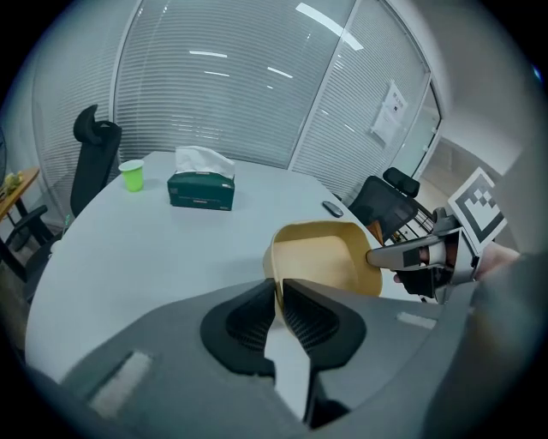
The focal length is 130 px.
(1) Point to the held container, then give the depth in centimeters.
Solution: <321, 258>, 17 cm
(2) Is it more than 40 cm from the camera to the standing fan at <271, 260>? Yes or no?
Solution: I don't see the standing fan anywhere in the frame.
